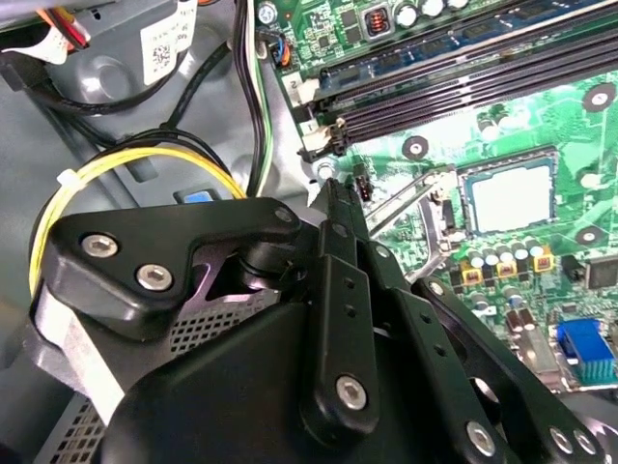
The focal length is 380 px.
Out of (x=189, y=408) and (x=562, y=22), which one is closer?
(x=189, y=408)

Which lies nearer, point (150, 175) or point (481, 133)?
point (481, 133)

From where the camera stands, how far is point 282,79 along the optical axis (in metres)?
0.164

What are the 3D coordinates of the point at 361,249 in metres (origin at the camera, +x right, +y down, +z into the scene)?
(0.018, 0.007, 0.127)

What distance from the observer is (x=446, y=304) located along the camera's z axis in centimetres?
11.4

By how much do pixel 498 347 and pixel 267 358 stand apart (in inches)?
2.68

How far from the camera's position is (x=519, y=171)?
6.78 inches

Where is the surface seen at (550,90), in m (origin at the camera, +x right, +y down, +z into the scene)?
(0.101, -0.058, 0.157)

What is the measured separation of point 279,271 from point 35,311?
6.0 centimetres

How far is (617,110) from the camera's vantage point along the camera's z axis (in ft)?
0.521

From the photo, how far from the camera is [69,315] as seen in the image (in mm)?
70

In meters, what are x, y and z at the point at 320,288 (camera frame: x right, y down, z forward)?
(0.003, 0.013, 0.088)

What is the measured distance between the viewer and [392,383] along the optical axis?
80mm

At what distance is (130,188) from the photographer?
0.217m

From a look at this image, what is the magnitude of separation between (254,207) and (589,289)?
21.2 cm

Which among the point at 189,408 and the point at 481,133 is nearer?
the point at 189,408

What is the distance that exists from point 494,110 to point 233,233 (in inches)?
5.16

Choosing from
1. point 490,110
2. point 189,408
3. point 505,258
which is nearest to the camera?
point 189,408

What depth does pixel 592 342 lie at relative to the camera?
222 mm

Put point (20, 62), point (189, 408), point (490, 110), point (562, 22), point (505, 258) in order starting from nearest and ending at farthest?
point (189, 408), point (20, 62), point (562, 22), point (490, 110), point (505, 258)

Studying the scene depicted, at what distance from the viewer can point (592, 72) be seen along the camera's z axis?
14.6 centimetres

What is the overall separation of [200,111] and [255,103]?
35 mm

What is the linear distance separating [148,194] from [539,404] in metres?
0.205
